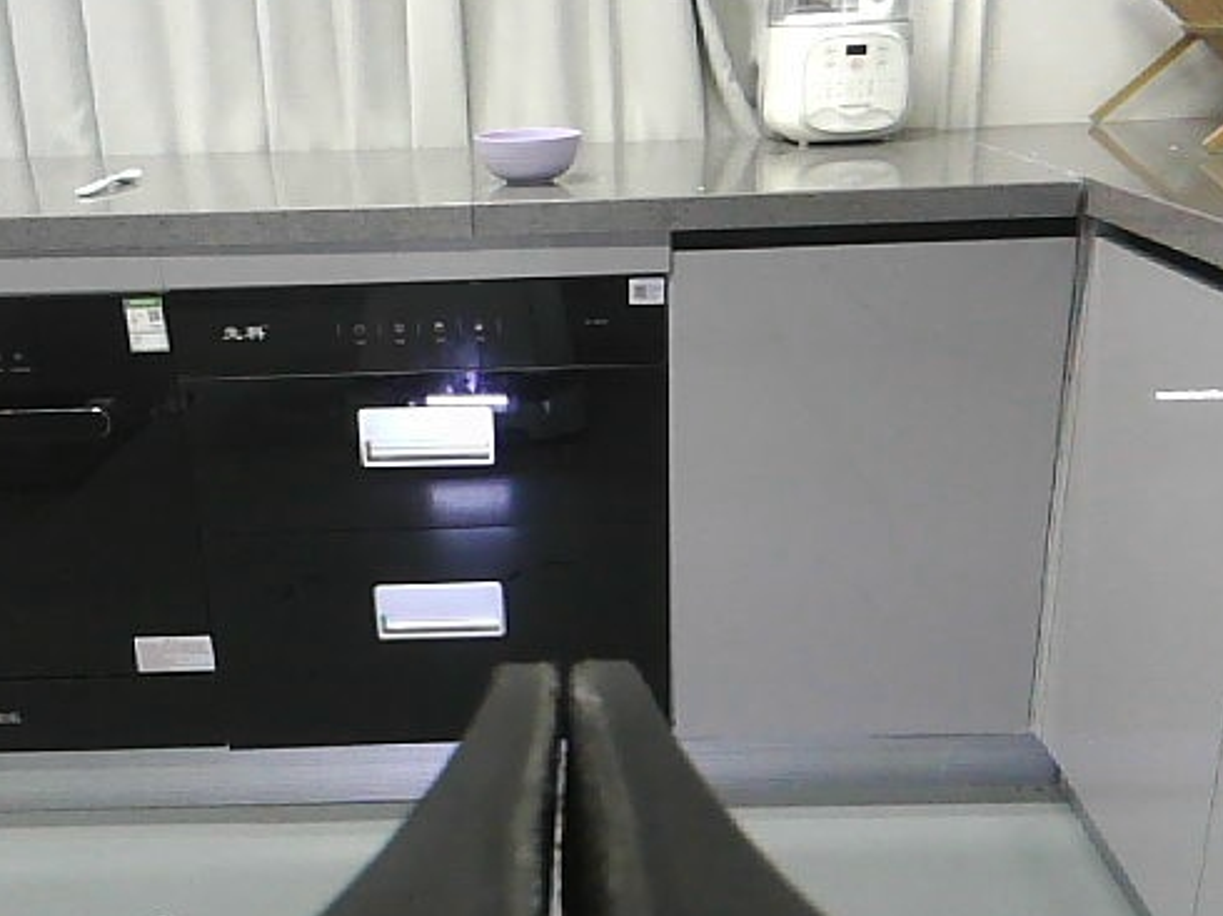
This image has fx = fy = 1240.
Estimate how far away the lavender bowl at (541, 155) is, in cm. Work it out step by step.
Actual size: about 11.9 cm
Edges: (480, 155), (575, 155)
Size in the image = 575 - 480 = 95 px
Distance = focal length * actual size / size in the image = 1240 * 11.9 / 95 = 155.3 cm
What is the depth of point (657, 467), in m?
1.524
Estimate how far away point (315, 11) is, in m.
1.883
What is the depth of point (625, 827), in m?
0.087
